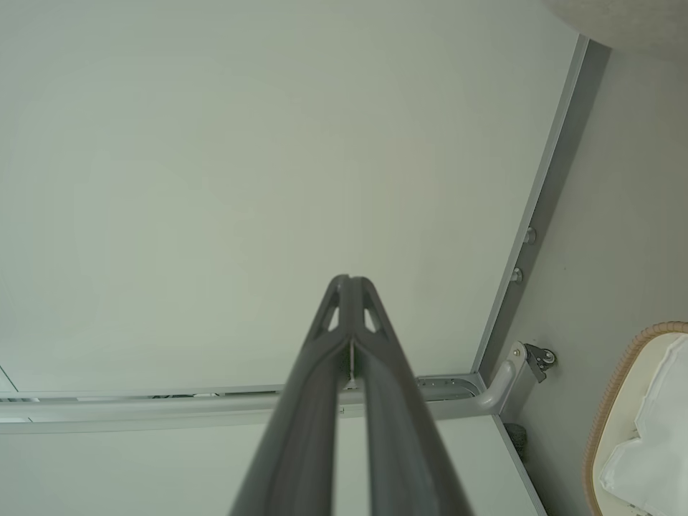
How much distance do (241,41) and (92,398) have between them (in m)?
0.87

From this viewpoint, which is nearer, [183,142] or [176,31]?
[176,31]

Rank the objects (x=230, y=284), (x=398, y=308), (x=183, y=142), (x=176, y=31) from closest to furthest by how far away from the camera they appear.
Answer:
(x=176, y=31)
(x=183, y=142)
(x=230, y=284)
(x=398, y=308)

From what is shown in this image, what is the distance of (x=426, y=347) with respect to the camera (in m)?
0.86

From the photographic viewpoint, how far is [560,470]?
69.5 cm

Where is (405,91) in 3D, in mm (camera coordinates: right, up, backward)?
(97, 262, -551)

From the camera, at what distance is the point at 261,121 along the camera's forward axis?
559 mm

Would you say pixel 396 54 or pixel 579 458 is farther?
pixel 579 458

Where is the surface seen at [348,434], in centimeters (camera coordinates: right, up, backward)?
(1.0, -38.0, -75.5)

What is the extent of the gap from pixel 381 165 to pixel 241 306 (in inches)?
16.01

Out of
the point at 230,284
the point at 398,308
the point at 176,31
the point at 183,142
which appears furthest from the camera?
the point at 398,308

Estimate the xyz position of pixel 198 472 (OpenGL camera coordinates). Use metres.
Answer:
(-0.282, -0.418, -0.673)

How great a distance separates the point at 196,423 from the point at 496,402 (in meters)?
0.66

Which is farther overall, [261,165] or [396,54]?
[261,165]

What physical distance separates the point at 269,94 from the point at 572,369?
0.73m

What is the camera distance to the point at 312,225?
663 millimetres

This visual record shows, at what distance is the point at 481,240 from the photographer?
0.71 metres

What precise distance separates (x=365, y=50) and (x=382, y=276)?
412 millimetres

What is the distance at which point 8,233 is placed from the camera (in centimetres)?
59.6

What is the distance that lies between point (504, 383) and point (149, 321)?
0.77 meters

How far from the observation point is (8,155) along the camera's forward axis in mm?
530

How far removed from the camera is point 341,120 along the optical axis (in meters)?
0.57

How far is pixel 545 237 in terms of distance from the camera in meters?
0.74
